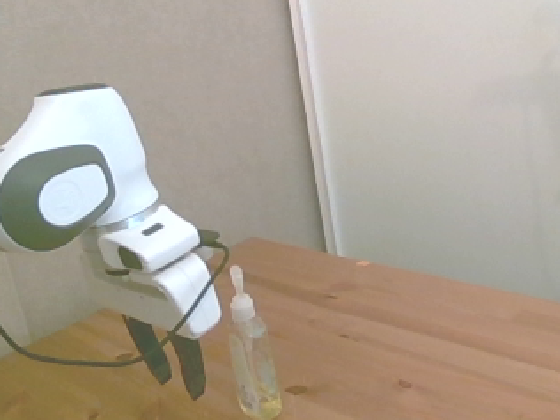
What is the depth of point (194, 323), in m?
0.671
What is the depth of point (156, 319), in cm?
71.4
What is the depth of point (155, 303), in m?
0.703
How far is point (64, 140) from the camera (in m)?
0.625
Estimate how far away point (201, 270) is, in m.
0.682
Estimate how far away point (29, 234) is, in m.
0.585
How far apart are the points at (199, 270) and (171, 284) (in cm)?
3.2
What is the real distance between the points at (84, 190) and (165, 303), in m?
0.144
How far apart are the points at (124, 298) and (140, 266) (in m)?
0.108
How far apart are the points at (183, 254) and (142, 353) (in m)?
0.186
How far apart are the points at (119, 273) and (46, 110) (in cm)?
17.8
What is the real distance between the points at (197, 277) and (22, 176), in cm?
18.5
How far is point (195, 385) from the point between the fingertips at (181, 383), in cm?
4.5
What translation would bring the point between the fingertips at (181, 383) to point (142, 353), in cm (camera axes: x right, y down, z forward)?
-4.5, -3.1, 0.7
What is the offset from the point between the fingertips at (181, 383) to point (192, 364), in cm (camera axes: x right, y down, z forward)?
2.3, -3.5, -4.7
